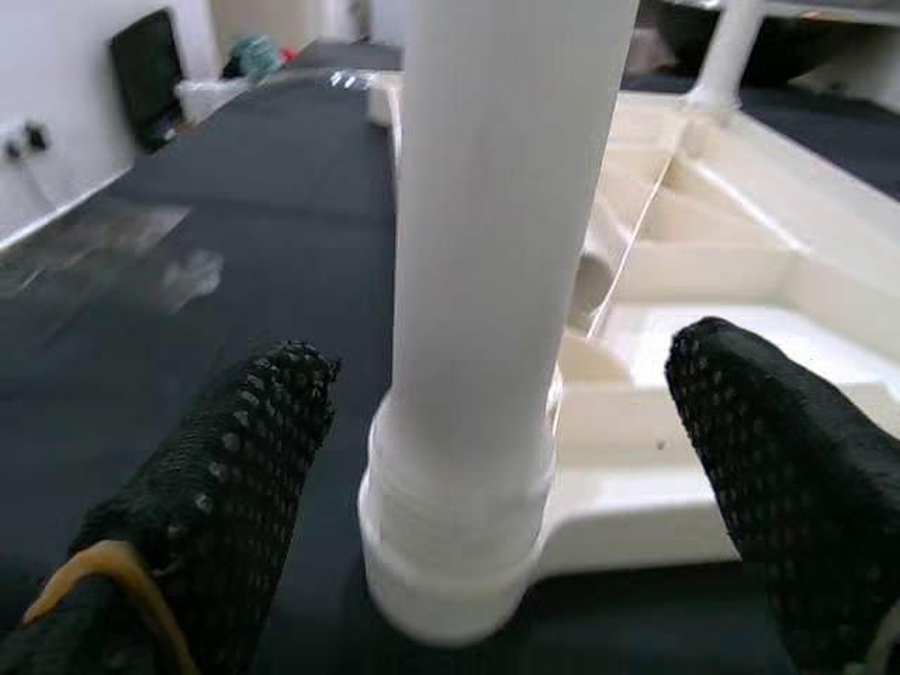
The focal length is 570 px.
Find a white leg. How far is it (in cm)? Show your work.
Pixel: (713, 92)
Edges: (709, 46), (747, 61)
Size in pixels = sqrt((747 - 709)^2 + (61 - 46)^2) = 41 px
True size ≈ 4.0 cm
Depth = focal length * true size / size in pixels = 570 * 4.0 / 41 = 55.6 cm
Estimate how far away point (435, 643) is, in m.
0.161
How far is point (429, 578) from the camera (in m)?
0.143
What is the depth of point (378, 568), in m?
0.151
